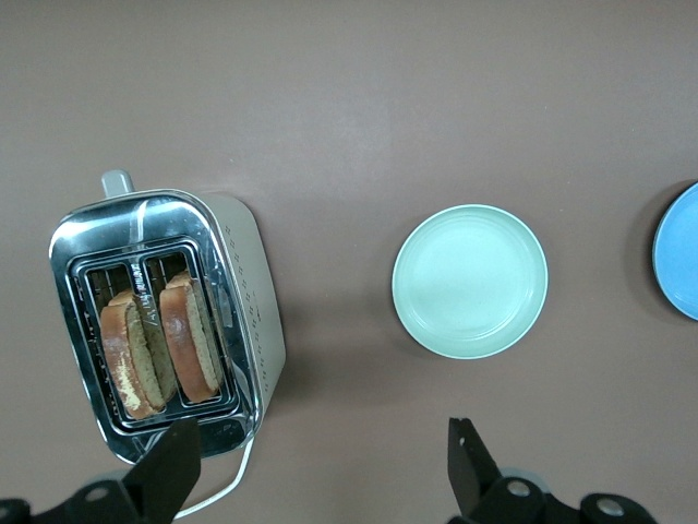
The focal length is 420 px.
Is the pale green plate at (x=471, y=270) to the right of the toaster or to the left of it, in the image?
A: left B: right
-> B
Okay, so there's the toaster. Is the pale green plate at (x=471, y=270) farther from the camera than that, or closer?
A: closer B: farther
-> B
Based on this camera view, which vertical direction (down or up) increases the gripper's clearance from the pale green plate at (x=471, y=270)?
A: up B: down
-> B
